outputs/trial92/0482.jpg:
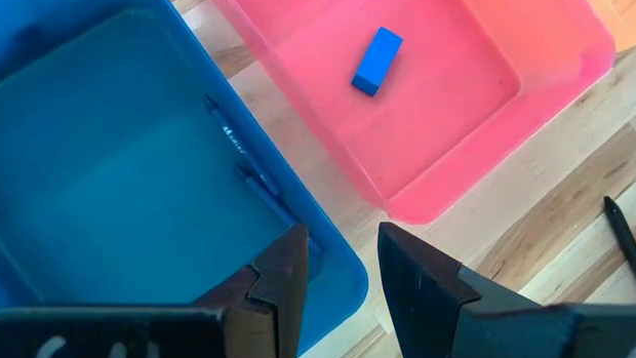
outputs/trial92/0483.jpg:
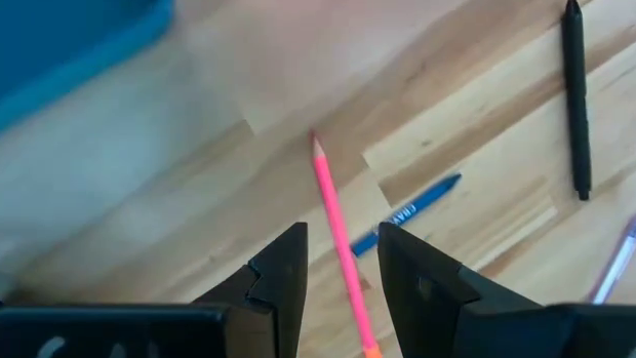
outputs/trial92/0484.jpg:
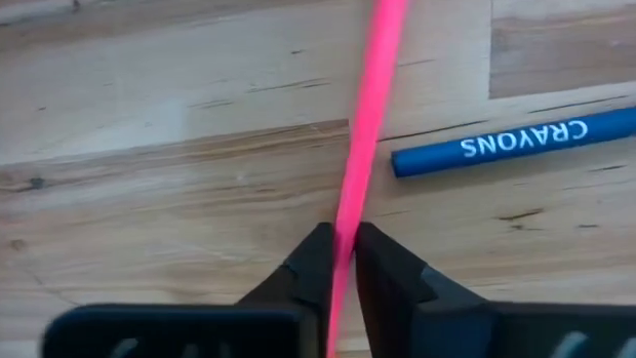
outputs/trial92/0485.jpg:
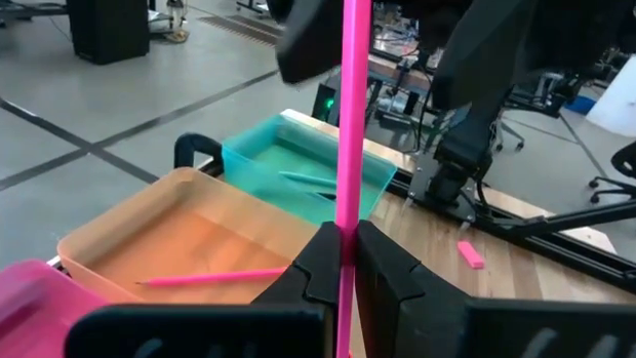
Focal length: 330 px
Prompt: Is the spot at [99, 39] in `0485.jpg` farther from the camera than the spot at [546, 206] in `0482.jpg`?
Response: yes

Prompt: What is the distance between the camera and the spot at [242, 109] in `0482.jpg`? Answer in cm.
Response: 18.0

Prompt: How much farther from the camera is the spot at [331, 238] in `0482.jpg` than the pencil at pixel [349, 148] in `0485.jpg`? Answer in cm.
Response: 9.8

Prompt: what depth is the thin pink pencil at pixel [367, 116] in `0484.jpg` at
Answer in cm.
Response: 8.9

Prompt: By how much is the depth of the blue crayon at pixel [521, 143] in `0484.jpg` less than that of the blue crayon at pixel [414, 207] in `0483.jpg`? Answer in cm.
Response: 13.8

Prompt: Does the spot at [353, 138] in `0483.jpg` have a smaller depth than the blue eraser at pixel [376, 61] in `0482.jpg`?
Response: yes

